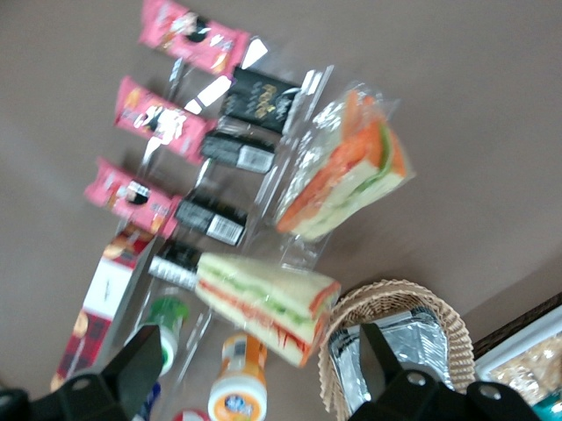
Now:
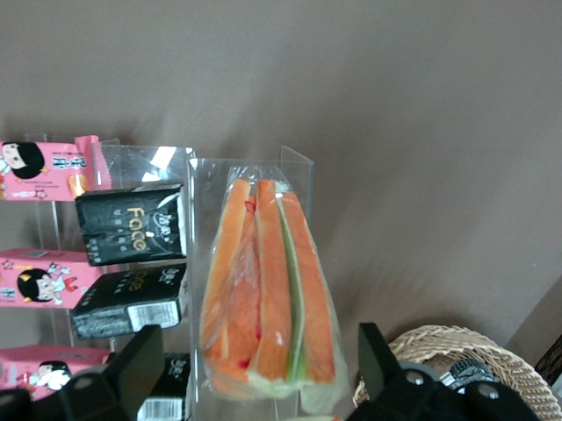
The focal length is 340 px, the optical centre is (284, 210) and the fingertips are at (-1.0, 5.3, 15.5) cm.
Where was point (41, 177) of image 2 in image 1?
[201, 45]
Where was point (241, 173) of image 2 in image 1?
[357, 85]
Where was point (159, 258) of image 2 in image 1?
[267, 127]
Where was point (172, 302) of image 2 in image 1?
[270, 156]
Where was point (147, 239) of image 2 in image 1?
[266, 111]
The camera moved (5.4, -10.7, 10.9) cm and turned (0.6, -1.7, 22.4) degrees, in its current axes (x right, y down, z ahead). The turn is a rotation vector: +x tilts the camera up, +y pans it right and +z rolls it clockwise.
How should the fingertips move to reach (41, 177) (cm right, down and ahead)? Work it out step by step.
In image 1: (201, 45)
Lens distortion: small
Corrected for the turn = (201, 45) rotated by (-0.6, 1.7, -22.4) degrees = (157, 92)
Disparity in x = 157 - 41 = 116 px
Pixels from centre = 157 - 284 = -127 px
Depth = (focal length × move right - pixels from centre × move ahead) / disparity = (340 × 5.4 - (-127) × 10.9) / 116 = (1836 - (-1384.3)) / 116 = 3220.3 / 116 = 27.8 cm
Right of the camera ≈ -20.2 cm
Down from the camera ≈ -2.8 cm
Offset = (right, down, depth) - fingertips = (-20.2, -2.8, 27.8) - (-1.0, 5.3, 15.5) = (-19.2, -8.1, 12.3) cm
Between the fingers? no
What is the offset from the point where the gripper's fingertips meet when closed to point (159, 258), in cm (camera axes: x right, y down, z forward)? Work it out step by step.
In image 1: (267, 127)
Lens distortion: small
Corrected for the turn = (267, 127) rotated by (-0.6, 1.7, -22.4) degrees = (247, 142)
Disparity in y = 142 - 258 = -116 px
Pixels from centre = 142 - 210 = -68 px
Depth = (focal length × move down - pixels from centre × move ahead) / disparity = (340 × (-10.7) - (-68) × 10.9) / (-116) = (-3638 - (-741.2)) / (-116) = -2896.8 / (-116) = 25.0 cm
Right of the camera = (x - centre x) × depth / focal length = (159 - 284) × 25.0 / 340 = -9.2 cm
Down from the camera = (y - centre y) × depth / focal length = (258 - 210) × 25.0 / 340 = 3.5 cm
Offset = (right, down, depth) - fingertips = (-9.2, 3.5, 25.0) - (-1.0, 5.3, 15.5) = (-8.2, -1.8, 9.5) cm
Between the fingers? no
